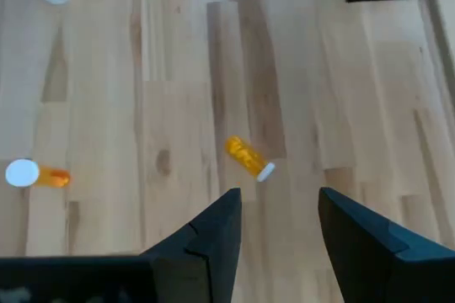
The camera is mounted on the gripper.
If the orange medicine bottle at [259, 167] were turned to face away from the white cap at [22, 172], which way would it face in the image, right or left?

right

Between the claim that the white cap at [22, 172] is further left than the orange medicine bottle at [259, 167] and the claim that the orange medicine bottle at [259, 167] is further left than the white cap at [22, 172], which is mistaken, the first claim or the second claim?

the second claim

